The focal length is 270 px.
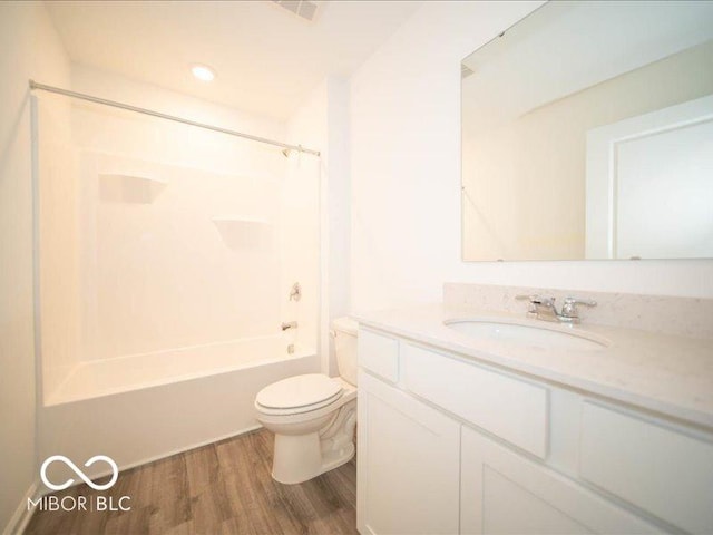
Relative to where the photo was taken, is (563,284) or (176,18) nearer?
(563,284)

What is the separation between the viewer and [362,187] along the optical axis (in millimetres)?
1905

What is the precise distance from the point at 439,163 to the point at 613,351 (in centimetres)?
106

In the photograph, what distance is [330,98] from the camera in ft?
6.52

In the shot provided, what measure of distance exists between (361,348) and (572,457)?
0.65 metres

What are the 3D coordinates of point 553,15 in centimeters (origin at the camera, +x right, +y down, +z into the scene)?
(72, -92, 99)

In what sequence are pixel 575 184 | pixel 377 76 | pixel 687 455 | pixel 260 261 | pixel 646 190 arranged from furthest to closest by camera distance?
pixel 260 261 → pixel 377 76 → pixel 575 184 → pixel 646 190 → pixel 687 455

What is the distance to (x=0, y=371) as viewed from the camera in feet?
3.41

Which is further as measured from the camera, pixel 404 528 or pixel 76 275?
pixel 76 275

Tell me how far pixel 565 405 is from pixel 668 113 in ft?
2.91

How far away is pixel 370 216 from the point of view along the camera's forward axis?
184 cm

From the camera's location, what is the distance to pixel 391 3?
1431 mm

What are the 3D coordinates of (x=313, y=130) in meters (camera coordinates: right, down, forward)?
(-0.35, -1.10, 2.19)

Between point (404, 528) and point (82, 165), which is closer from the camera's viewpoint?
point (404, 528)

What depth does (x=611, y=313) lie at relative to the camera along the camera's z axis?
84 centimetres

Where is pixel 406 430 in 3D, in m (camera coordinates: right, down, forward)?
(0.16, 0.51, 0.85)

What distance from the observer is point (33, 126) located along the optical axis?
53.1 inches

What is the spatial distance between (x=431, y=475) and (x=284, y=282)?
2.13m

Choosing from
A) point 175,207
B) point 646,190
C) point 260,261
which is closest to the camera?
point 646,190

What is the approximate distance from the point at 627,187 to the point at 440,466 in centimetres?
100

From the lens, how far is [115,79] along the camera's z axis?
1.98 metres

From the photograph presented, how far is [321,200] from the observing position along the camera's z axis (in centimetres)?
210

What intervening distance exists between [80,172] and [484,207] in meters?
2.61
